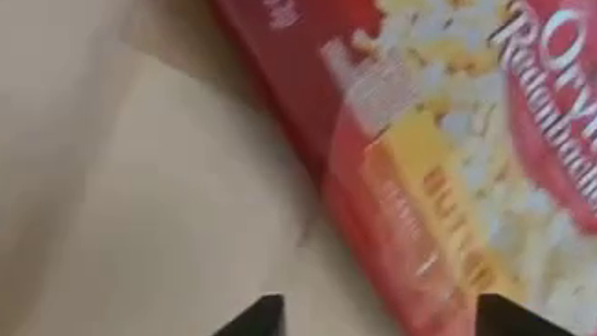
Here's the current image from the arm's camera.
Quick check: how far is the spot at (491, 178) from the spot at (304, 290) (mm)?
roughly 52 millimeters
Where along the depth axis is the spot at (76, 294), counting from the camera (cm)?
roughly 11 centimeters
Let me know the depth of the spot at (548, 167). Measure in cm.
roughly 15 centimeters
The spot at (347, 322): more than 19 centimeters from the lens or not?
nope
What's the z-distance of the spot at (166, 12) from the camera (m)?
roughly 0.12 meters
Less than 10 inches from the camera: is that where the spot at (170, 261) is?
yep
